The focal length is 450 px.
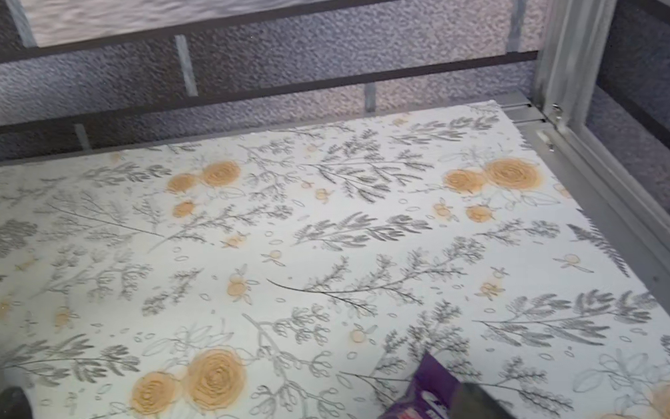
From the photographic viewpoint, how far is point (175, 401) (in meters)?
0.282

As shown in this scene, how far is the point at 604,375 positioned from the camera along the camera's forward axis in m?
0.302

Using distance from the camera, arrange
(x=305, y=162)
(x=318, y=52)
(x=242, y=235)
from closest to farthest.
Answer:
(x=242, y=235) → (x=305, y=162) → (x=318, y=52)

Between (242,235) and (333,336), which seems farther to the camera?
(242,235)

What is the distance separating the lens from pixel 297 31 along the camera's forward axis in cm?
48.8

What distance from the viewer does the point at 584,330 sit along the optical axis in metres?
0.323

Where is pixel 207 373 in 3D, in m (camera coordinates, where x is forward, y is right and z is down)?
(0.296, -0.086, 0.100)

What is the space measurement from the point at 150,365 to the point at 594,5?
508 millimetres

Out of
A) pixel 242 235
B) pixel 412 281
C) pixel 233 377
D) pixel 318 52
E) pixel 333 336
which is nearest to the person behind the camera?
pixel 233 377

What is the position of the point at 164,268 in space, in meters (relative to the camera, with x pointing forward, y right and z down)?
(0.356, -0.142, 0.046)

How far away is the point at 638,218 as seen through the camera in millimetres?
415

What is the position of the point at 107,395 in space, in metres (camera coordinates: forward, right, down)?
(0.282, -0.150, 0.115)

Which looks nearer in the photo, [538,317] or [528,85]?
[538,317]

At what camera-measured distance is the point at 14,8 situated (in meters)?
0.409

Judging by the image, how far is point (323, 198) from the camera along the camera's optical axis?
41.4 cm

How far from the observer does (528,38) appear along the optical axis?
21.14 inches

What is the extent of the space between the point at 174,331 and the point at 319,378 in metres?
0.106

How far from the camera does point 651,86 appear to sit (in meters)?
0.455

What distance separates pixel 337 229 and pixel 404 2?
0.256 metres

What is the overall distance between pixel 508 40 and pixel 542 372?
357 mm

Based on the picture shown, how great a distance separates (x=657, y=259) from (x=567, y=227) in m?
0.056

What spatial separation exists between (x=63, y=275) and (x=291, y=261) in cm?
19.6

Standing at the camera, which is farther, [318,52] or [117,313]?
[318,52]
